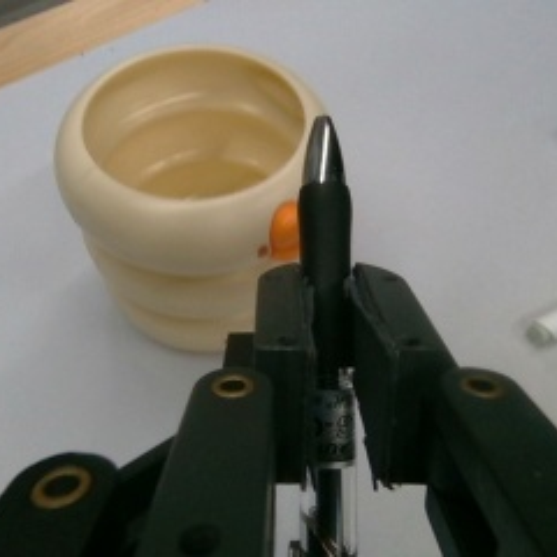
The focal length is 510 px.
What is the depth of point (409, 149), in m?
0.313
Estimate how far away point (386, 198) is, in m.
0.292
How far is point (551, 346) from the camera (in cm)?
24.6
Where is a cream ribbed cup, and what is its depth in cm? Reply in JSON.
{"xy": [179, 152], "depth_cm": 21.8}
